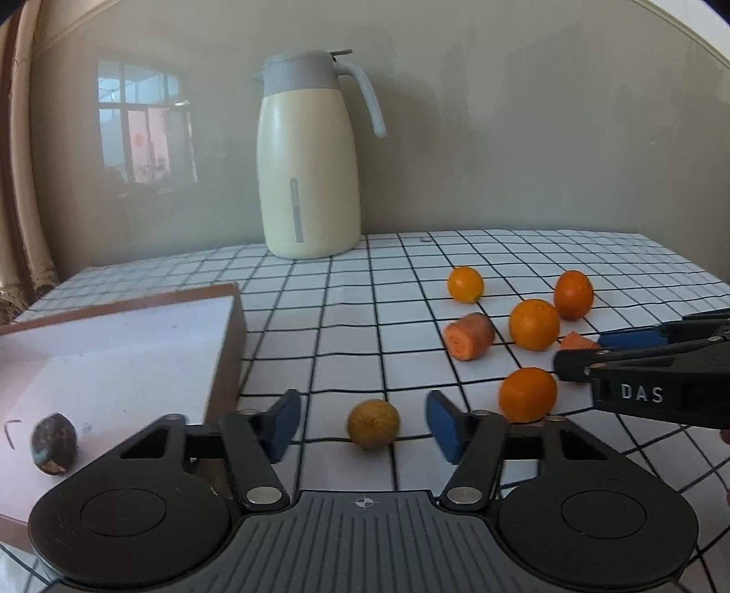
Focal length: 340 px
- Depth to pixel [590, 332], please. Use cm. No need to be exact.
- 25cm.
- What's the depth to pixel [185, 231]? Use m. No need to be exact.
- 0.52m.
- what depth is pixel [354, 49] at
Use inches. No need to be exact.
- 16in.
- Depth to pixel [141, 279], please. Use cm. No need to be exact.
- 42cm.
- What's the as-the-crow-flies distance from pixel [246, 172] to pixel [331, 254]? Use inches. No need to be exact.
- 8in.
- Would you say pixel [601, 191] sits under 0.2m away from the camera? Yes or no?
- No.
